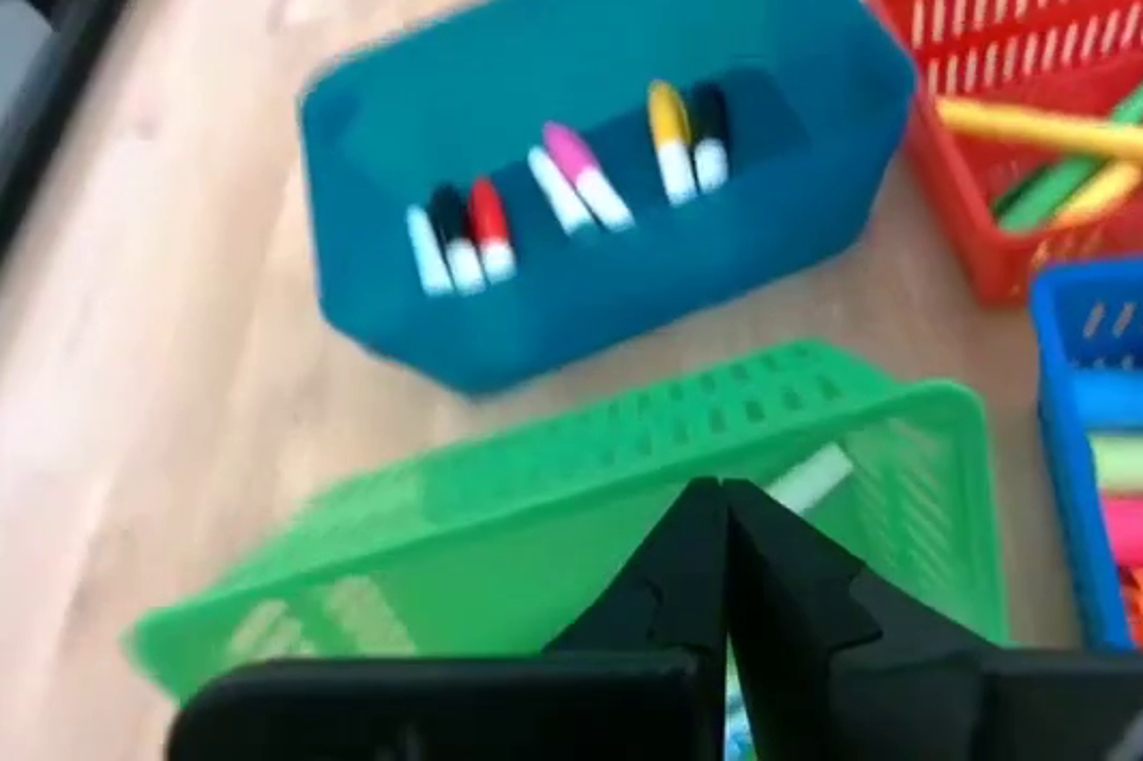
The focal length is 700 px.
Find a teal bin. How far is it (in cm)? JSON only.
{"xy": [425, 110], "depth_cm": 26.6}
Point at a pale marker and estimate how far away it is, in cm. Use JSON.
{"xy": [421, 226], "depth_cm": 28.3}
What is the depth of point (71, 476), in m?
0.281
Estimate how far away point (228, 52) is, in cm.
38.9
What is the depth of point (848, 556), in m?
0.076
